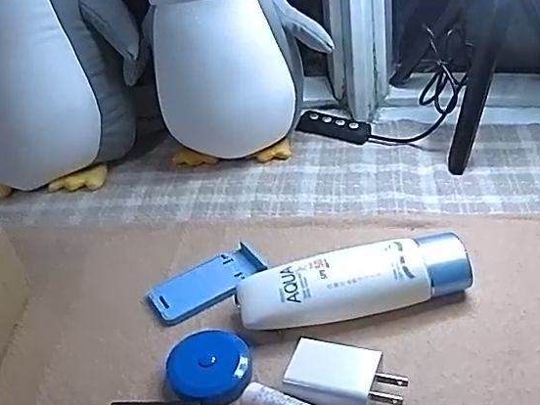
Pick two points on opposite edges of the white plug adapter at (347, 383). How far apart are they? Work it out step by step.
Physical size ≈ 6.3 cm
Opposite edges: (285, 371), (397, 394)
Apparent size = √((397 − 285)² + (394 − 371)²) = 114 px
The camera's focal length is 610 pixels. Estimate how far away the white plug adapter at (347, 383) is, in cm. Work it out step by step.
Distance from the camera = focal length × physical size ÷ apparent size = 610 × 6.3 ÷ 114 = 33.7 cm
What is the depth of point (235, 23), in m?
0.440
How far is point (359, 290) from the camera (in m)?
0.356
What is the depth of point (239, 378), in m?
0.325
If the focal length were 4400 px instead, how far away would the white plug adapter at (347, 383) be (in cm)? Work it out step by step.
Distance from the camera = focal length × physical size ÷ apparent size = 4400 × 6.3 ÷ 114 = 243.2 cm
